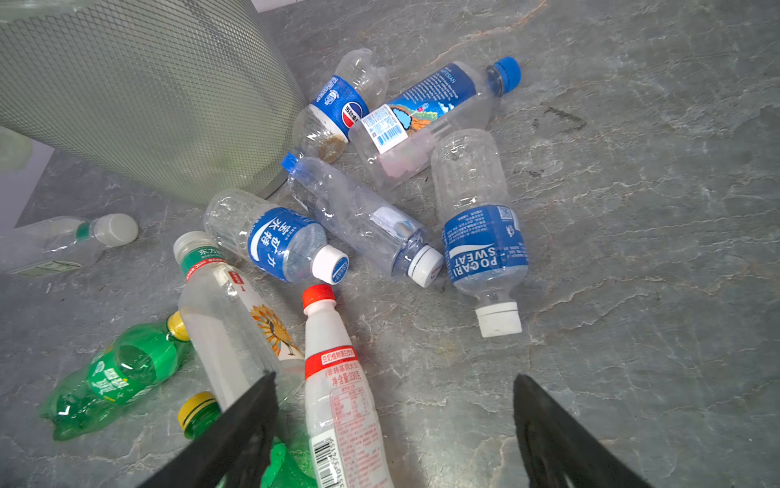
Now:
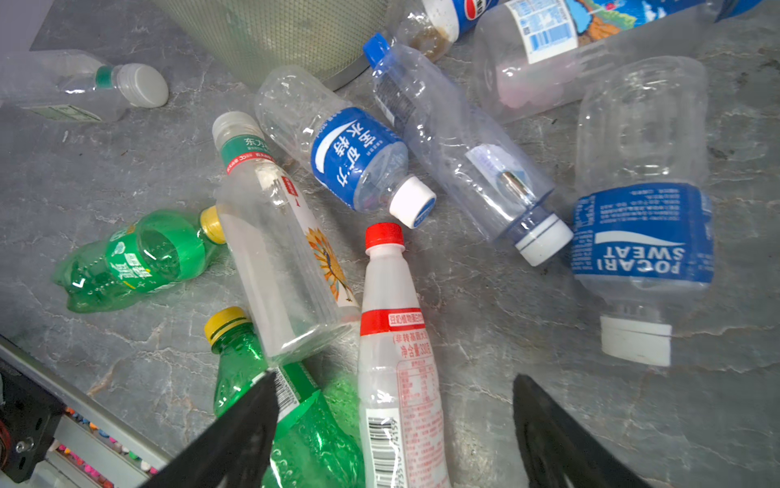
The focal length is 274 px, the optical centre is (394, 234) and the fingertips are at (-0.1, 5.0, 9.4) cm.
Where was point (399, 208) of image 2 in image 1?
[318, 271]
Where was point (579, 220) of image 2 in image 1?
[444, 245]
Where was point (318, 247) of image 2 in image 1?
[262, 318]
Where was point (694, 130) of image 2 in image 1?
[487, 170]
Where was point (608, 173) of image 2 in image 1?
[448, 209]
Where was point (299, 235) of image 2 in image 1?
[245, 313]
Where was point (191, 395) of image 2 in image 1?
out of view
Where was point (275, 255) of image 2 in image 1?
[236, 338]
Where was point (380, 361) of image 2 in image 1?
[318, 395]
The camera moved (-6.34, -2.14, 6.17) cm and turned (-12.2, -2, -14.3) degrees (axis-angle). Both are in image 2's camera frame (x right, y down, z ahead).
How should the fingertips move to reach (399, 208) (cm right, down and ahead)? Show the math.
Match in image 1: (318, 271)
Lens distortion: small
With the camera's turn undone = (318, 271) rotated by (12.2, 2, 14.3) degrees = (329, 194)
Parallax in x = 329 - 399 = -70 px
Pixels from centre = 329 - 394 = -65 px
Depth = (focal length * move right - pixels from centre * move ahead) / parallax = (274 * (-6.34) - (-65) * 6.17) / (-70) = (-1737.16 - (-401.05)) / (-70) = -1336.11 / (-70) = 19.1 cm
Right of the camera = (x - centre x) * depth / focal length = (399 - 394) * 19.1 / 274 = 0.3 cm
Down from the camera = (y - centre y) * depth / focal length = (208 - 234) * 19.1 / 274 = -1.8 cm
Offset = (right, down, depth) - fingertips = (0.3, -1.8, 19.1) - (-0.1, 5.0, 9.4) = (0.4, -6.8, 9.7) cm
If I closed now, would that point be between the fingertips? no
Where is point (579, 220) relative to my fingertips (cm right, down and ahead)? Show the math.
Match in image 1: (444, 245)
Lens distortion: small
With the camera's turn undone = (444, 245) rotated by (12.2, 2, 14.3) degrees = (457, 200)
Parallax in x = 457 - 579 = -122 px
Pixels from centre = 457 - 394 = 63 px
Depth = (focal length * move right - pixels from centre * move ahead) / parallax = (274 * (-6.34) - 63 * 6.17) / (-122) = (-1737.16 - 388.71) / (-122) = -2125.87 / (-122) = 17.4 cm
Right of the camera = (x - centre x) * depth / focal length = (579 - 394) * 17.4 / 274 = 11.7 cm
Down from the camera = (y - centre y) * depth / focal length = (220 - 234) * 17.4 / 274 = -0.9 cm
Offset = (right, down, depth) - fingertips = (11.7, -0.9, 17.4) - (-0.1, 5.0, 9.4) = (11.8, -5.9, 8.0) cm
If I closed now, would that point be between the fingertips? no
